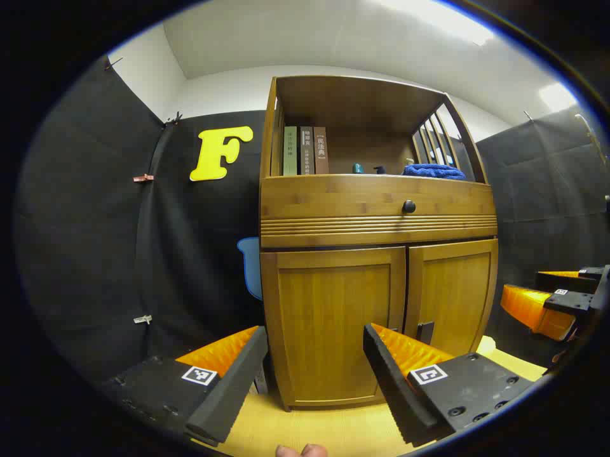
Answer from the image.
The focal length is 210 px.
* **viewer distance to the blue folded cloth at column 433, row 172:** 44 cm.
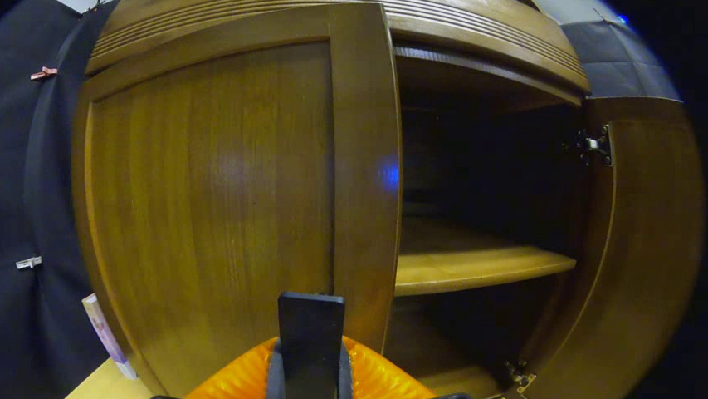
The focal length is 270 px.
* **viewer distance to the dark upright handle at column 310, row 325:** 10 cm.
